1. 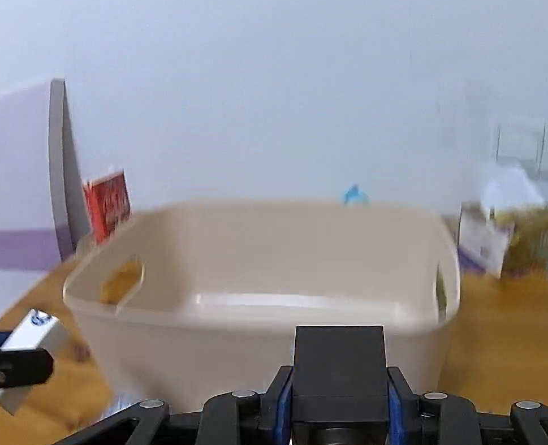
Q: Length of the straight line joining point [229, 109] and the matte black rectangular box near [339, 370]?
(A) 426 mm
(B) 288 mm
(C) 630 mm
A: C
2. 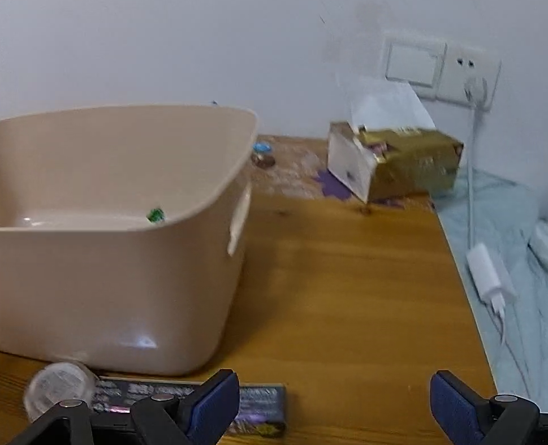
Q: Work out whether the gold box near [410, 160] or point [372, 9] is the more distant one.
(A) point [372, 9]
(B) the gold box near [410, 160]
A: A
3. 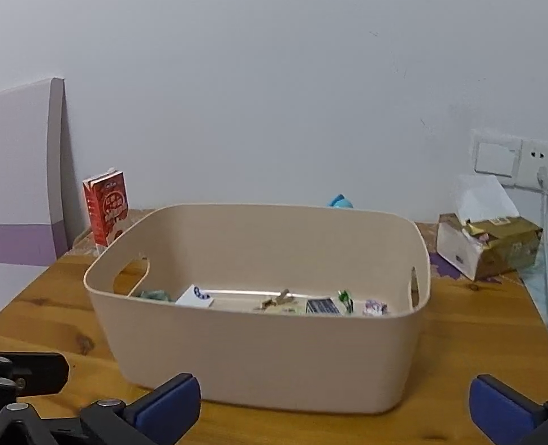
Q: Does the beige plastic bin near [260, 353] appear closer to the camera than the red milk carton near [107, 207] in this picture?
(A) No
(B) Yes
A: B
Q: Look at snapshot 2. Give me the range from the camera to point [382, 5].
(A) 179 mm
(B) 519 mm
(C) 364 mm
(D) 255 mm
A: B
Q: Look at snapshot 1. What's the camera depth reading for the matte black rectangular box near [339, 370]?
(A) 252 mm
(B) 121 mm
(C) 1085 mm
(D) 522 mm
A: B
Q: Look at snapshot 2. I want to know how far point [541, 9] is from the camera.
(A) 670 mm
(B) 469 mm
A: B
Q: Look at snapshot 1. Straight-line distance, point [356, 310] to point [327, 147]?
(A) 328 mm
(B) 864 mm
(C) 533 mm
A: A
